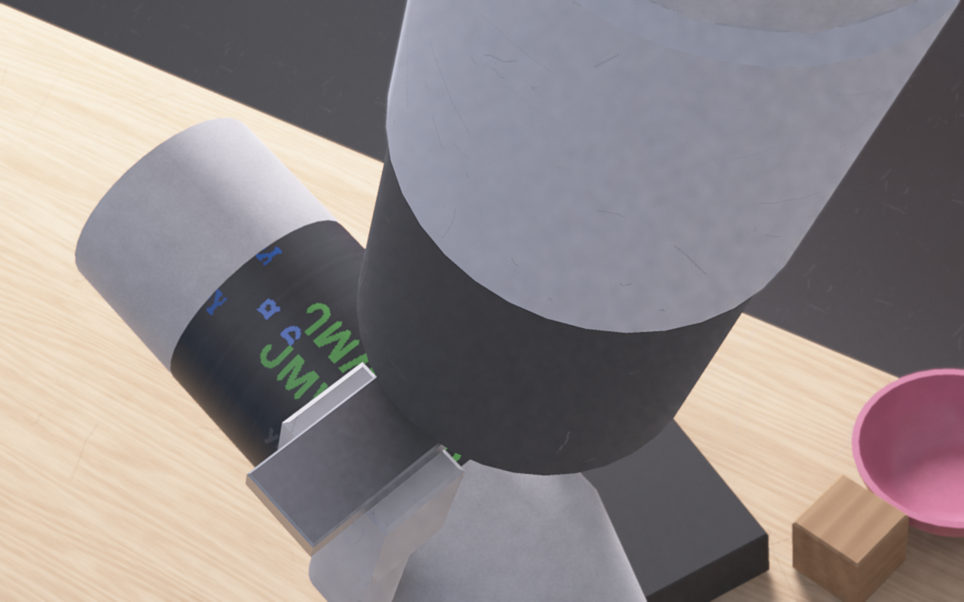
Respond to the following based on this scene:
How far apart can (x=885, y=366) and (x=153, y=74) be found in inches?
34.60

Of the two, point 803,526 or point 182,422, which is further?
point 182,422

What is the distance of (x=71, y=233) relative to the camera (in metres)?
0.919

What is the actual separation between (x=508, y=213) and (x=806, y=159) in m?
0.044

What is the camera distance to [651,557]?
693 mm

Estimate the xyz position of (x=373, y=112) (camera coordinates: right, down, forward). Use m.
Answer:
(-0.127, -0.222, 2.005)

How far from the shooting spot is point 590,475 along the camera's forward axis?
0.726 metres

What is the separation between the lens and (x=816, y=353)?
0.789 meters

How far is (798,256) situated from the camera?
1.752 metres

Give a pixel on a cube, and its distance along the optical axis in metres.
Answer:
[849,541], 0.677 metres

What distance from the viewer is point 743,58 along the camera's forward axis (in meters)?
0.206

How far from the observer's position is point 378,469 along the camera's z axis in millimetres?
320

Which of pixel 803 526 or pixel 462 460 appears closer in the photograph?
pixel 462 460

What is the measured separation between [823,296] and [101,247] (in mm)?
1344

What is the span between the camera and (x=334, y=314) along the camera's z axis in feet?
1.386

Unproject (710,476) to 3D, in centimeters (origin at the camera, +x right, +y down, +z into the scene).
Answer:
(9.6, 7.4, 71.6)

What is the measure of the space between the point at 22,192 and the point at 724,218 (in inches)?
30.20

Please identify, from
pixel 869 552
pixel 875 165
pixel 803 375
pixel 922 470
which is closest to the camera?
pixel 869 552
